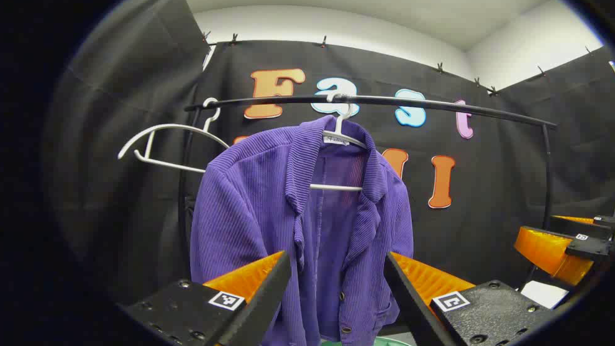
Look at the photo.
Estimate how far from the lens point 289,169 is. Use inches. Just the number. 10.1
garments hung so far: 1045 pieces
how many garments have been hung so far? 1045 pieces
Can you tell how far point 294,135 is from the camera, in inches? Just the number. 11.0
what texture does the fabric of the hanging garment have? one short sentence It has a ribbed, corduroy-like texture with fine vertical lines.
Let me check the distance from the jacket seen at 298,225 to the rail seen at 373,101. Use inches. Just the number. 10.5
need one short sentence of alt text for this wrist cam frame A purple jacket hangs on a white hanger from a black rail, with a black backdrop and colourful letters behind it.
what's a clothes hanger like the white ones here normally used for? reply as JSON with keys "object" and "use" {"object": "clothes hanger", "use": "hanging up clothes"}
